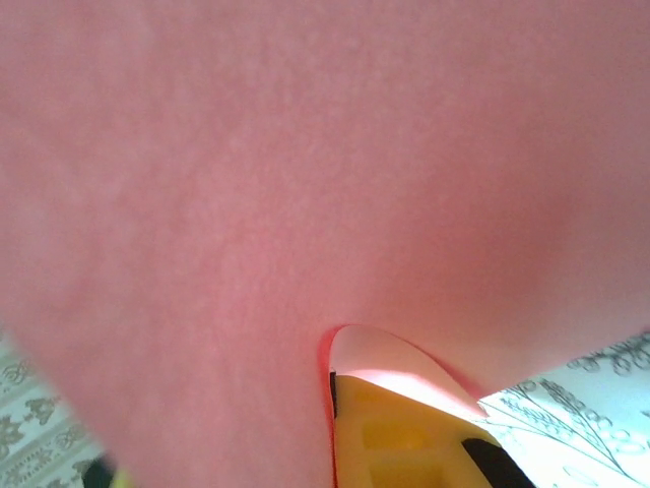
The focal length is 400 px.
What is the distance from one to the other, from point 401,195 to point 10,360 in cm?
68.8

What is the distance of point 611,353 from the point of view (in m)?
0.068

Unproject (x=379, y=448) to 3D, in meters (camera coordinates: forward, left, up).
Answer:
(0.061, -0.008, -0.032)

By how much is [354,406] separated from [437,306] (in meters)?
0.031

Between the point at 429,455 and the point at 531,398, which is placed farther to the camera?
the point at 531,398

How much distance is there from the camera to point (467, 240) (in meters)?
0.082

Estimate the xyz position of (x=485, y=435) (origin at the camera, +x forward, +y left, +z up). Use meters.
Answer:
(0.064, -0.026, -0.031)

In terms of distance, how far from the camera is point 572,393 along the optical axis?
7.7 centimetres

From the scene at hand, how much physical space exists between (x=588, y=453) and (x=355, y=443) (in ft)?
0.179

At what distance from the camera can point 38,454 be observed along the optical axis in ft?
1.957

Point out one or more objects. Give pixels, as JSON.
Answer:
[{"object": "pink paper", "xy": [255, 183]}]

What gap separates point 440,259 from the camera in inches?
3.41

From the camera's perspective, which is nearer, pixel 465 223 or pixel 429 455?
pixel 429 455

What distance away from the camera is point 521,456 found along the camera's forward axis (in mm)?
94

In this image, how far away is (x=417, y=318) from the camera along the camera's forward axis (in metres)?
0.094

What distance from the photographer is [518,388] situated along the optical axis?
85 mm
